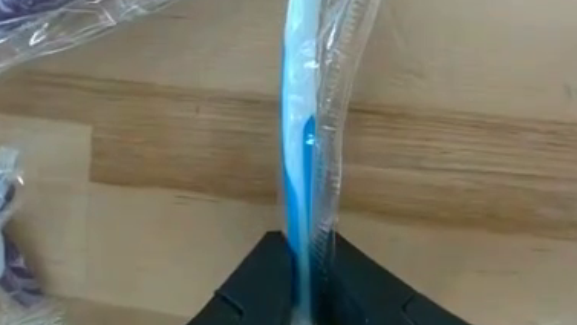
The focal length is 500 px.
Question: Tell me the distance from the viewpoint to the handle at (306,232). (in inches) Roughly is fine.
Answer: 4 inches

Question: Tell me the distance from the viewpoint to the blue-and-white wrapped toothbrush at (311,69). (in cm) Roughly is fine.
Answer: 10 centimetres

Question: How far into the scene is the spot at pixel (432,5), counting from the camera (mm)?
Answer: 98 millimetres

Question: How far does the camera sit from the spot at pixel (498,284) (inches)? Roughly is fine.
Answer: 4 inches

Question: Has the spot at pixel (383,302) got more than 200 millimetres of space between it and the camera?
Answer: Nope

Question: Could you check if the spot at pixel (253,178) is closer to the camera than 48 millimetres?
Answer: Nope

